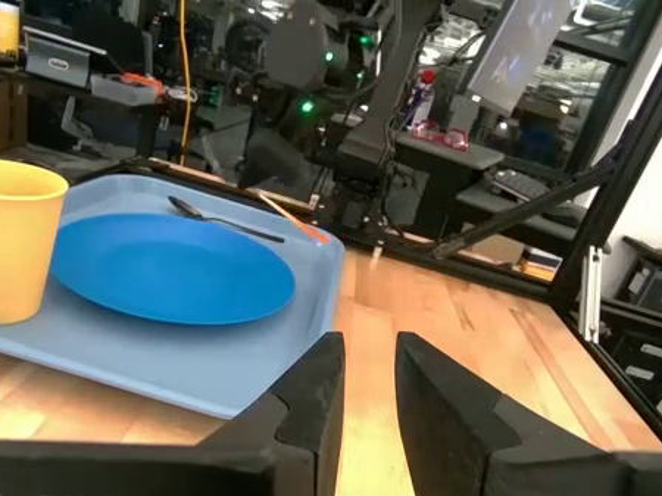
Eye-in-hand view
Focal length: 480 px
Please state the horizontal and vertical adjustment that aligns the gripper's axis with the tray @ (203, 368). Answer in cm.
10.9 centimetres to the left, 15.3 centimetres down
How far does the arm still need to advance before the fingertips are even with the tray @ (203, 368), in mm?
about 241 millimetres
